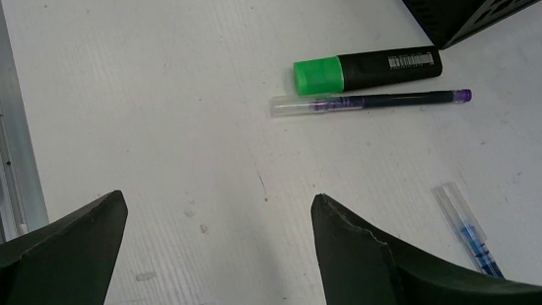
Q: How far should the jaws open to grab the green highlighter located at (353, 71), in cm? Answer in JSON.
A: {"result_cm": 2.5}
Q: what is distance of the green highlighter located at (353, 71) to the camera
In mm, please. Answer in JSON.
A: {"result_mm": 274}
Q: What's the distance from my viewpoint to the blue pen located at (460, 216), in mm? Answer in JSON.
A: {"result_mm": 257}
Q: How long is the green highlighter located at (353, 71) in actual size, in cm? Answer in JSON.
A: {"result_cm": 10.6}
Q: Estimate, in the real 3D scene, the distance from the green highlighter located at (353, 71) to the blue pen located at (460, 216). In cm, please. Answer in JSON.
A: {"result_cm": 12.3}
